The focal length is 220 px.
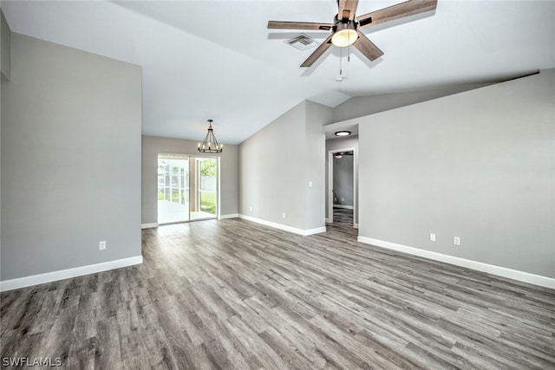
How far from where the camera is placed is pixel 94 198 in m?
3.23

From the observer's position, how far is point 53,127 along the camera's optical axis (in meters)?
2.98

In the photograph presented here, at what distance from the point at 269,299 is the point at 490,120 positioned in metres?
4.13

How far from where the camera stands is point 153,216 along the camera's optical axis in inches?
257

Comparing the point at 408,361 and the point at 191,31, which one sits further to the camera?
the point at 191,31

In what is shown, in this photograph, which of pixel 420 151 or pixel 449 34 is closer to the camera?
pixel 449 34

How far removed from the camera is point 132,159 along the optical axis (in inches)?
138

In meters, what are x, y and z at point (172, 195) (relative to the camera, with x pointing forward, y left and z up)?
(7.83, 3.75, -0.37)

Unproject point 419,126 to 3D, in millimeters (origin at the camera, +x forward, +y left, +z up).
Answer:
(4070, -2626, 1092)

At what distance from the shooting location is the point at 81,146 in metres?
3.15

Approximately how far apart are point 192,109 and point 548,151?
6229mm

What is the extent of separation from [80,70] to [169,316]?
11.6 ft

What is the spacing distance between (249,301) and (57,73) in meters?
3.95

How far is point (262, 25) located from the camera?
279 cm

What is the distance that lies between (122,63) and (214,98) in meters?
1.76

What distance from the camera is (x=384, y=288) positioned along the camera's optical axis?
2828mm

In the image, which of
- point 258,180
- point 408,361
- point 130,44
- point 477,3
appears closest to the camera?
point 408,361

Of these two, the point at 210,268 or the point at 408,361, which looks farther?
the point at 210,268

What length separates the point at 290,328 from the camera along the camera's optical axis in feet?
6.70

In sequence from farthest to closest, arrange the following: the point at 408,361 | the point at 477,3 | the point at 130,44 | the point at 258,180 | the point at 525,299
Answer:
the point at 258,180, the point at 130,44, the point at 525,299, the point at 477,3, the point at 408,361

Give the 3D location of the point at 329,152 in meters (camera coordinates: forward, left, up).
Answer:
(7.25, -1.73, 1.06)

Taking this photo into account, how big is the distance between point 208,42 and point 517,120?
458cm

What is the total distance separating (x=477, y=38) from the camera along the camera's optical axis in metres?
2.58
